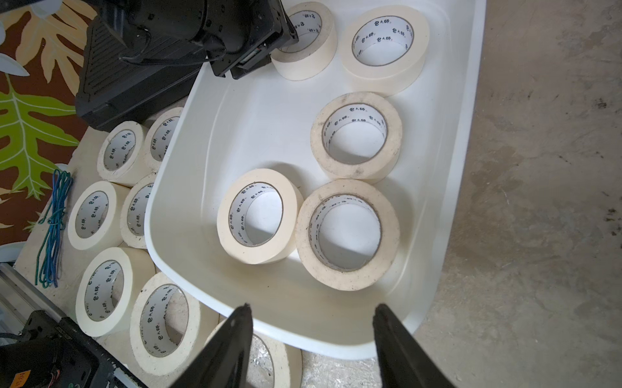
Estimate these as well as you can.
Side offset from my fingertips to the cream art tape roll @ (357,107)? Use cm.
right by 6.1

Teleop check — nudging the hand 40 centimetres forward, would it still be short of the cream art tape roll @ (357,107)?
No

